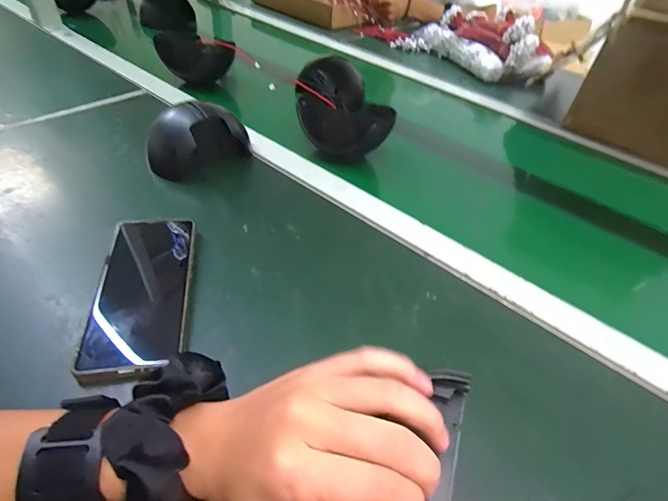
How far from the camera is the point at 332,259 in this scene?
1.303 ft

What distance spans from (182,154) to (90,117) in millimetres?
232

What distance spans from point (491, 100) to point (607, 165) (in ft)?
0.868

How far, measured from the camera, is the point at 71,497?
0.617 ft

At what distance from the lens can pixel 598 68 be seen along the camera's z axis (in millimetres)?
612

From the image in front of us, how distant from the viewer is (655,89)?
58.5 cm

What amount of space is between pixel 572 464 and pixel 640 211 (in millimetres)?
682

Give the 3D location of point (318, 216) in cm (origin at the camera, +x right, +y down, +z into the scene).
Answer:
(-1.8, -3.9, 42.4)

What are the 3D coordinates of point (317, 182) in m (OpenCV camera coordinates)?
(-0.021, -0.088, 0.486)

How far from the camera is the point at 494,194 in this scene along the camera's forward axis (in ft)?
2.712

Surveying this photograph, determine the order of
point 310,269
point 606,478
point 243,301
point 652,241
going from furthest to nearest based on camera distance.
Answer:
point 652,241
point 310,269
point 243,301
point 606,478

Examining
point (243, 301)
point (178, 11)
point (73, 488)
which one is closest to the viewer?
point (73, 488)

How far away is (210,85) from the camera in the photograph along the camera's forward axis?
650mm

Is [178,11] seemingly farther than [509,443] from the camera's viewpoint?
Yes

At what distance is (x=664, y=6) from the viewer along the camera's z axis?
0.530 m

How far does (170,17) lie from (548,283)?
1.025 m

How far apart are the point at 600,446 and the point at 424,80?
31.31 inches

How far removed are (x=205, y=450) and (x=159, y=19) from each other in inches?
36.98

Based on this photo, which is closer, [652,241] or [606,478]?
[606,478]

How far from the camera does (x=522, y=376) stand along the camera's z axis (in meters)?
0.311

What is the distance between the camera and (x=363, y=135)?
46.9 centimetres

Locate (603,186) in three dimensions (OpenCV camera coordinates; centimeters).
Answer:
(54.3, -12.9, 75.7)
